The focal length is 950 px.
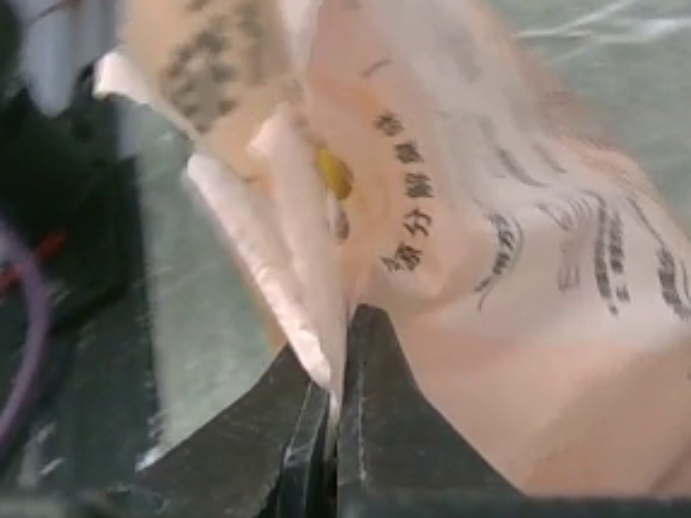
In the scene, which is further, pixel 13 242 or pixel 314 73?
pixel 13 242

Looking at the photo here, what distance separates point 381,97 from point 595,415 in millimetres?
66

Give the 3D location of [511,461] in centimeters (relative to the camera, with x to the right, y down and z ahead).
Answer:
(2.7, 3.2, 15.2)

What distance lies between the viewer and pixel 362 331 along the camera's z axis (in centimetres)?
13.1

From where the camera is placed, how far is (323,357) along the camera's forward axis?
0.379 ft

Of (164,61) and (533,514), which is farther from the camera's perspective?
(164,61)

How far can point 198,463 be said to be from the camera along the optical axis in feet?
0.28

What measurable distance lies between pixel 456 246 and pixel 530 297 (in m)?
0.02

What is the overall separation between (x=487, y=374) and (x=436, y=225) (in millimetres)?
26

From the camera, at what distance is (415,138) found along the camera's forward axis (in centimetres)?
15.0

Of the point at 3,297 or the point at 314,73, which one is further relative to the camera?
the point at 3,297

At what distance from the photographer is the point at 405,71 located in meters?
0.15

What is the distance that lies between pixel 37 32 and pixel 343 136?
0.69 meters

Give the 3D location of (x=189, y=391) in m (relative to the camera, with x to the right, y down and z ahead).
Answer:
(-0.066, 0.056, 0.408)

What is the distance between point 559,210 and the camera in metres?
0.16

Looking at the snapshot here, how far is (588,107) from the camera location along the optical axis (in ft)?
1.26

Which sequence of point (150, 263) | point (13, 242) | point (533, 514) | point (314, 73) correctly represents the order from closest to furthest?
1. point (533, 514)
2. point (314, 73)
3. point (150, 263)
4. point (13, 242)

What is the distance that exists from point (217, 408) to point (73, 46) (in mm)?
419

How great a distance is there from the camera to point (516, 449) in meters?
0.15

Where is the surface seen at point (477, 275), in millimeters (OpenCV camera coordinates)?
(21, 3, 153)

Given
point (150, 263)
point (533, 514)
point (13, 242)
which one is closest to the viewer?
point (533, 514)

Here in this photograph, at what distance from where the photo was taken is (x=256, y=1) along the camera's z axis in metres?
0.15

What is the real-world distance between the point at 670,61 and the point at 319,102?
274 millimetres
